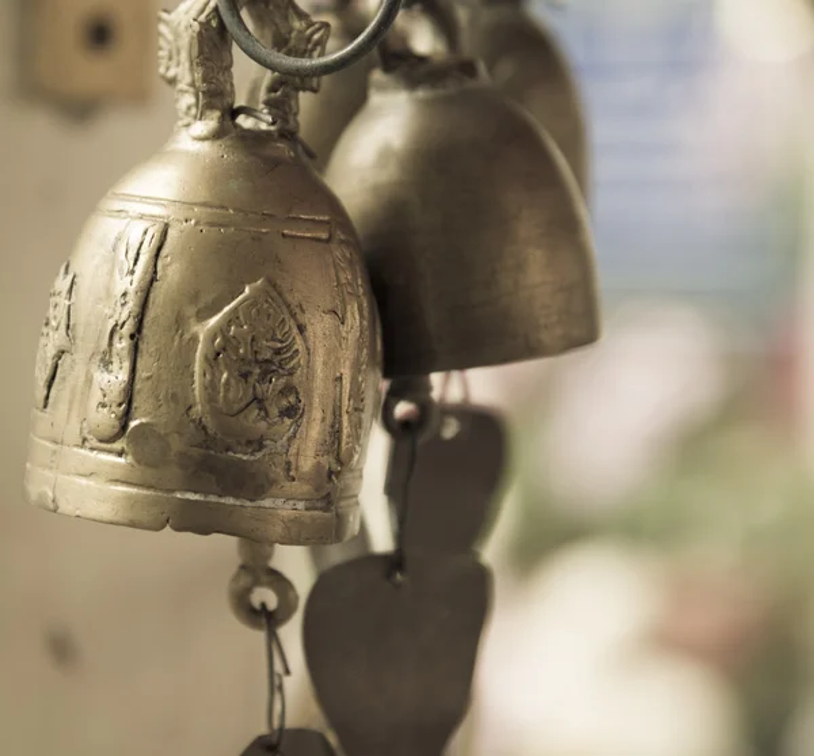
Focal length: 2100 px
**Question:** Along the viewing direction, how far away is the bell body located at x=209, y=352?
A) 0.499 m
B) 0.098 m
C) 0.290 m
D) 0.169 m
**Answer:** C) 0.290 m

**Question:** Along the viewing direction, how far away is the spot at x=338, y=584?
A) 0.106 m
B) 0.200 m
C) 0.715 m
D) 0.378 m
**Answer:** D) 0.378 m

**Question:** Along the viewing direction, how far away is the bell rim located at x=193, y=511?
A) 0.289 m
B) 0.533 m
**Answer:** A) 0.289 m

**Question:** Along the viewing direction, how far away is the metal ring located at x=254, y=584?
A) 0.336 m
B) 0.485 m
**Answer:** A) 0.336 m

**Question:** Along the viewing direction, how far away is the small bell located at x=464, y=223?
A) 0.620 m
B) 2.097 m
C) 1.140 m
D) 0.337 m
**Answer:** D) 0.337 m

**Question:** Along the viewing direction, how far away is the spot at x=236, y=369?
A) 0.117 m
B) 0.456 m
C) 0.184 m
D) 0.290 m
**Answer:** D) 0.290 m

